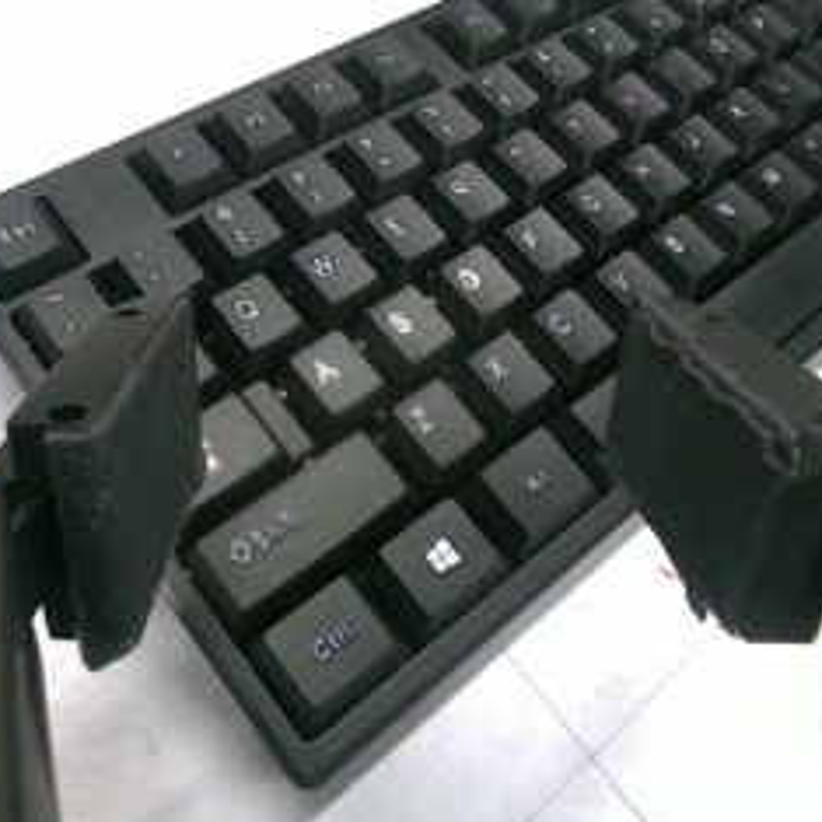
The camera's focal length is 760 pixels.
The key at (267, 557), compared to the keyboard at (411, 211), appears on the left side in the image.
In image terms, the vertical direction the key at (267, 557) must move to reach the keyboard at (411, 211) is up.
